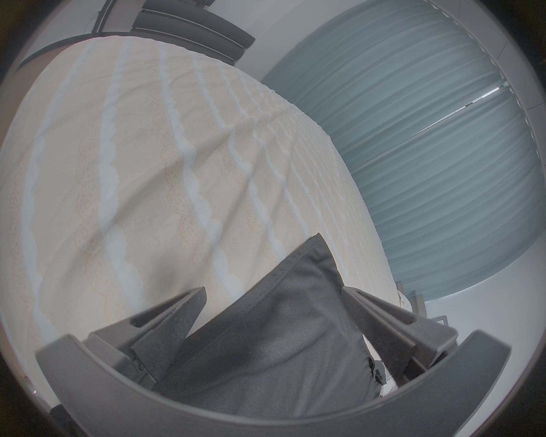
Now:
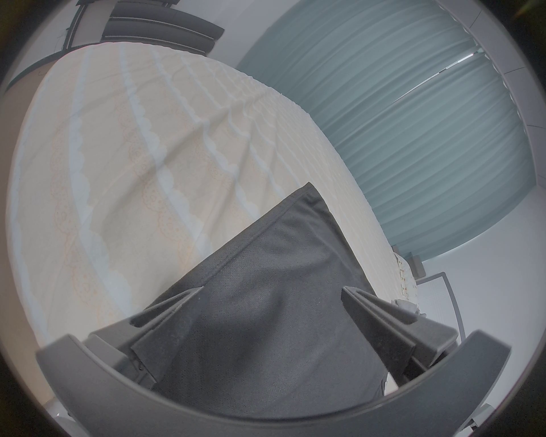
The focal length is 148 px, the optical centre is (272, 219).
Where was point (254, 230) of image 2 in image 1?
[230, 318]
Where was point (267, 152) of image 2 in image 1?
[273, 190]
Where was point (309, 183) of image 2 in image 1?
[318, 235]
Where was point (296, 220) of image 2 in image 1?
[293, 292]
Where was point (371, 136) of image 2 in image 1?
[391, 167]
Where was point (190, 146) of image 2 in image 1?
[160, 190]
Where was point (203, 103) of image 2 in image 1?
[201, 120]
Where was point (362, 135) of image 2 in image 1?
[381, 164]
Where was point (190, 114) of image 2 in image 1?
[176, 136]
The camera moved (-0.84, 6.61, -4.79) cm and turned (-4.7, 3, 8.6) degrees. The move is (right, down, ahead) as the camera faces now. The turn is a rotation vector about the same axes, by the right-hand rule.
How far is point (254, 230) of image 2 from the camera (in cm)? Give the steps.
In image 1: (230, 318)
Lens distortion: too large to triangulate
Estimated depth: about 15.9 cm
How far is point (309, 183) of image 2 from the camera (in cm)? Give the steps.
In image 1: (318, 235)
Lens distortion: small
With the camera's turn undone = (318, 235) rotated by (4.7, -3, -8.6) degrees = (310, 216)
Shift in y = 216 - 183 = 33 px
Pixels from centre = 216 - 219 = -3 px
Depth = (focal length * move down - pixels from centre * move ahead) / shift = (148 * 6.61 - (-3) * (-4.79)) / 33 = (978.28 - 14.37) / 33 = 963.91 / 33 = 29.2 cm
